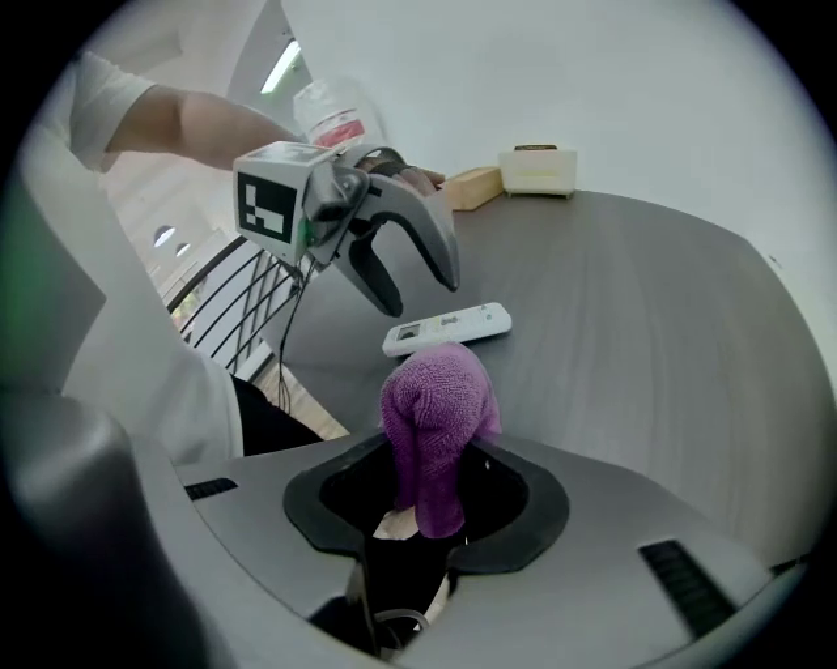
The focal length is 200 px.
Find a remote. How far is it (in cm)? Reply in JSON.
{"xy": [447, 326], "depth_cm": 20.5}
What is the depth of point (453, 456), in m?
0.083
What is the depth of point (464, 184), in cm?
44.0
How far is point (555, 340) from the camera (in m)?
0.182
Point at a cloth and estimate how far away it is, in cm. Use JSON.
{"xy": [440, 418], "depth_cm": 7.9}
